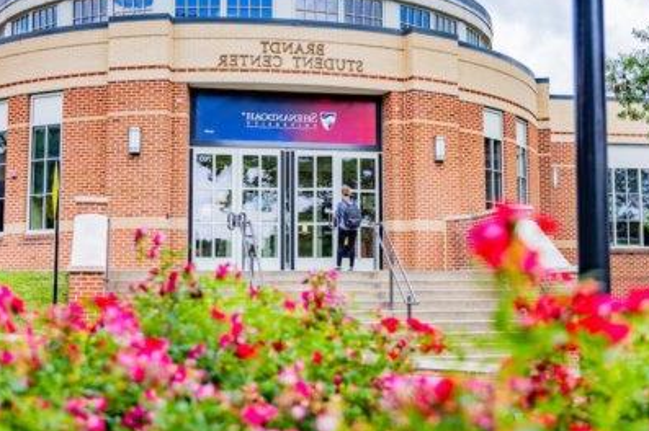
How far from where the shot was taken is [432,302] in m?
16.5

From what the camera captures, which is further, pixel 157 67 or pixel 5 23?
pixel 5 23

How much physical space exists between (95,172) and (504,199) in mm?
9316

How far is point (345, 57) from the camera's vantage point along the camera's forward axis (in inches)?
815

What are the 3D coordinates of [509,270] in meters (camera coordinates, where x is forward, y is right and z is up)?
(2.35, 0.46, -0.14)

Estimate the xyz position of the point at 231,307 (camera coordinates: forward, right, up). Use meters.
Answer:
(4.95, -0.48, -0.48)

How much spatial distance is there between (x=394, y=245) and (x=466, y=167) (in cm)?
269

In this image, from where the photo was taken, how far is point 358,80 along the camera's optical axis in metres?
20.7

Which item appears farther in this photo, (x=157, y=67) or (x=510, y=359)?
(x=157, y=67)

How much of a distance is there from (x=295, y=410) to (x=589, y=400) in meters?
1.32

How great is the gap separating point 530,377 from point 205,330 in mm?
1535

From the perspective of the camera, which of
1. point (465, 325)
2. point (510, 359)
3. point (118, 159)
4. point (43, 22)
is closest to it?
point (510, 359)

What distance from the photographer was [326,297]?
5146mm

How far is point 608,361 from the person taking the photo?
2722 millimetres

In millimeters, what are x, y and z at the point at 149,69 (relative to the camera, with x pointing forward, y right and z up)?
(20170, -3699, 3097)

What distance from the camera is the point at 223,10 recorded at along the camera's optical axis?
2686 centimetres

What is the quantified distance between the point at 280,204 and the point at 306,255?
124 cm

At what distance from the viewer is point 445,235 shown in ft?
68.1

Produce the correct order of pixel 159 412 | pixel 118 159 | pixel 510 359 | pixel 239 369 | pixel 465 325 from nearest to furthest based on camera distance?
pixel 510 359, pixel 159 412, pixel 239 369, pixel 465 325, pixel 118 159

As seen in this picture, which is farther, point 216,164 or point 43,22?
point 43,22

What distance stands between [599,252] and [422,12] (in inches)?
1016

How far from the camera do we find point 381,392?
4265 mm

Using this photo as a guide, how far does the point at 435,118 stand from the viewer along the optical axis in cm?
2097
